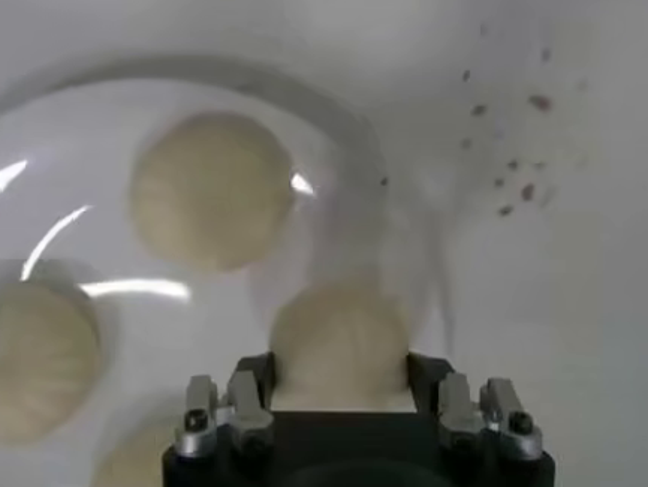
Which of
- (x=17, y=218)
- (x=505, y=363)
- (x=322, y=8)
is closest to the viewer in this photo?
(x=17, y=218)

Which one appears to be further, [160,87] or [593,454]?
[593,454]

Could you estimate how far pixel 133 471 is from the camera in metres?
0.307

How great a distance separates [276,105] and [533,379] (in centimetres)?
27.3

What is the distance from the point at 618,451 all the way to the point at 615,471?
15 millimetres

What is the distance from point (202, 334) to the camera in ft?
1.055

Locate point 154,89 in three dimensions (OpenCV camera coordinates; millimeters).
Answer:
(-108, -98, 310)

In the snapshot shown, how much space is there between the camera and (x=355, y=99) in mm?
331

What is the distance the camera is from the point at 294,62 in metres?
0.323

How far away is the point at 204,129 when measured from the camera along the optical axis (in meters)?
0.306

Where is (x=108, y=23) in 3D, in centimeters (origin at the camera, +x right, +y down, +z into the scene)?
(-13.5, -13.7, 30.4)

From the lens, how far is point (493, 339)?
14.17 inches

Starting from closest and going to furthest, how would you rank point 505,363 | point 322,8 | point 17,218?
1. point 17,218
2. point 322,8
3. point 505,363

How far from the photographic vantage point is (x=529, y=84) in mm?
349

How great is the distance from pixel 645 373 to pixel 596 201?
13.6 centimetres

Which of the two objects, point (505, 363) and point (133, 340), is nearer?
point (133, 340)

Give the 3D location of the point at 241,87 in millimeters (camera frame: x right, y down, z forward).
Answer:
(-54, -101, 319)

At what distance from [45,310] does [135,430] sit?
3.83 inches

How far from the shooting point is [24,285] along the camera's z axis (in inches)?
11.69

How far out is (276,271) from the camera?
326 millimetres

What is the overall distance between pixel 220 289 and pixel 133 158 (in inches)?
3.89

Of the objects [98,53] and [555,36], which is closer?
[98,53]

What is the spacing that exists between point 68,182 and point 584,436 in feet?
1.345
